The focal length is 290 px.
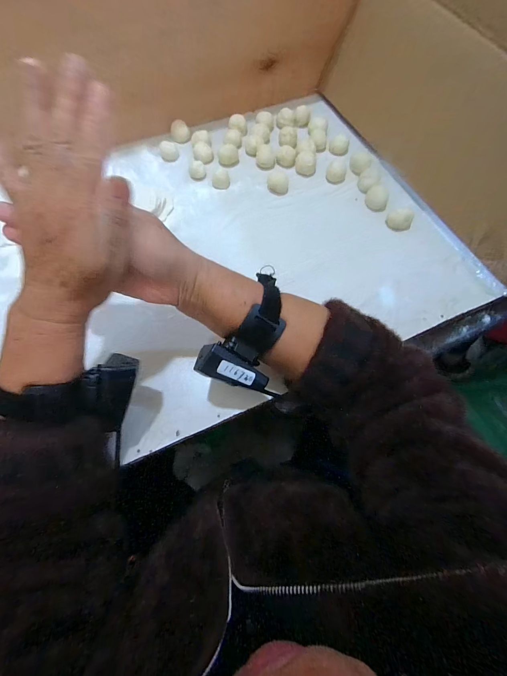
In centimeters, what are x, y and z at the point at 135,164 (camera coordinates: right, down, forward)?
(-18.5, -27.2, 44.8)

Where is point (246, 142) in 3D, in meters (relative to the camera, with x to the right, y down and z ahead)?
(-0.012, -0.319, 0.464)

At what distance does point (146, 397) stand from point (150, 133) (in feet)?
1.42

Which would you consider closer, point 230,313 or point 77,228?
point 77,228

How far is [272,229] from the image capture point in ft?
1.37

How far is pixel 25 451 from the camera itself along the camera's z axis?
0.22 m

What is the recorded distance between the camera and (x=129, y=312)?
1.199ft

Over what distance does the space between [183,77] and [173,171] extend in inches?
5.55

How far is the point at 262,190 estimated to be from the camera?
44.3cm

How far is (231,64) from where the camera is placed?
451mm

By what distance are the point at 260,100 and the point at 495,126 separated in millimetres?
359

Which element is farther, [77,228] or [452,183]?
[452,183]

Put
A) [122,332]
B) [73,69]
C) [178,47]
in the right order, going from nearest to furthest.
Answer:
[73,69]
[122,332]
[178,47]

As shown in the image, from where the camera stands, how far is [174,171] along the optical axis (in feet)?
1.47

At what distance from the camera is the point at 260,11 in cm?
40.5

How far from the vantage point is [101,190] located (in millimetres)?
192

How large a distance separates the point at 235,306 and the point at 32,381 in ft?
0.56

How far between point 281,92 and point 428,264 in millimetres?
393

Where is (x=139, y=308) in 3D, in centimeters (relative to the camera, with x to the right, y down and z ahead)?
(-14.8, -3.8, 37.0)

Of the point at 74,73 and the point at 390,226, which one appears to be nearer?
the point at 74,73

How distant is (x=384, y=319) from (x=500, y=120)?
0.922 feet

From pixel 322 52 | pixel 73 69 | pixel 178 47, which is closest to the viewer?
pixel 73 69

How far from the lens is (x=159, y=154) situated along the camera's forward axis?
460 mm
